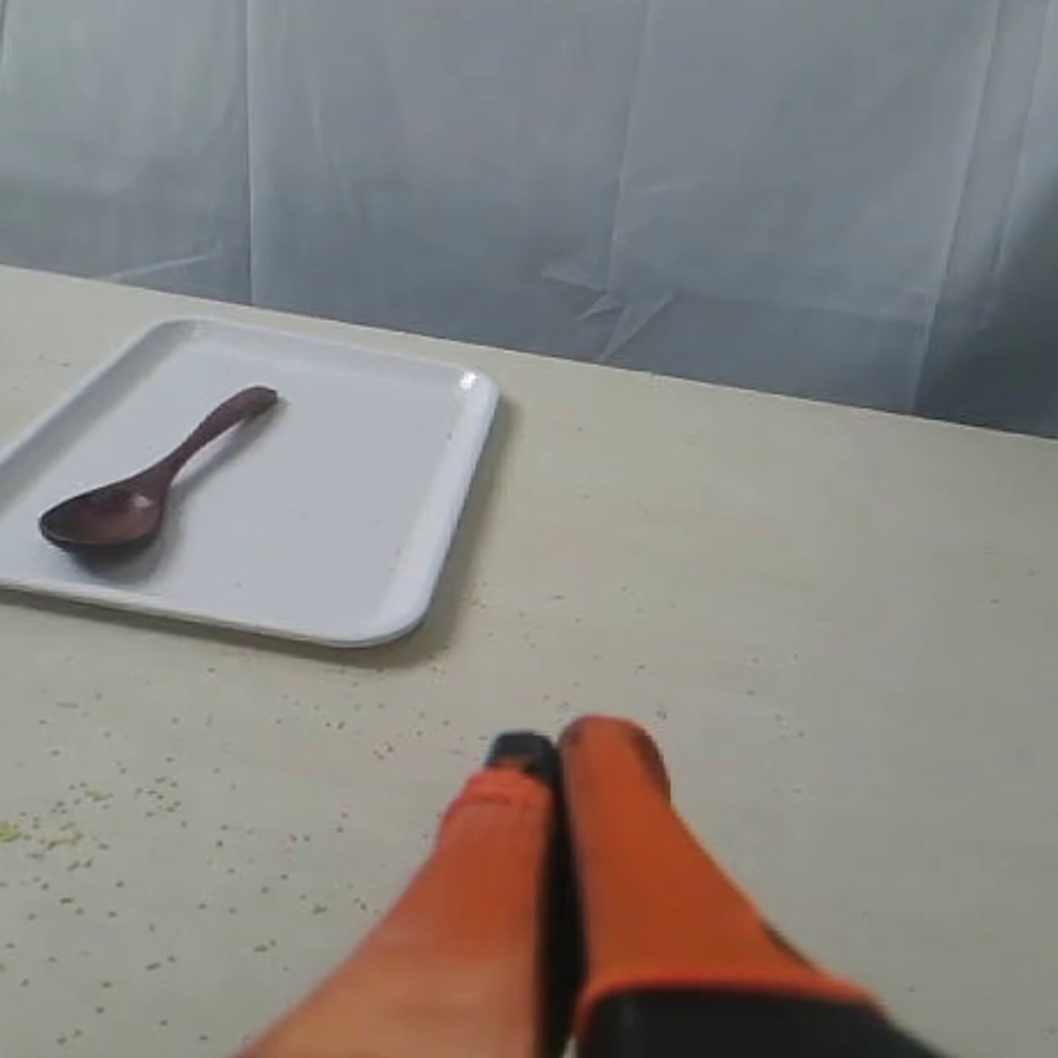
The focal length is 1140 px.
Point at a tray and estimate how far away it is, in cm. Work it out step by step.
Location: (356, 518)
Endpoints: (18, 437), (461, 516)
Size in pixels = √((461 − 18)² + (516 − 437)²) = 450 px
Physical size ≈ 19.5 cm
Depth = focal length × physical size ÷ size in pixels = 1140 × 19.5 ÷ 450 = 49.4 cm
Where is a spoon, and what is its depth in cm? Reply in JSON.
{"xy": [149, 476], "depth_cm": 48.5}
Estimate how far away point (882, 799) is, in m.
0.401
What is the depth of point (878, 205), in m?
0.743
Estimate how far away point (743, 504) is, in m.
0.567
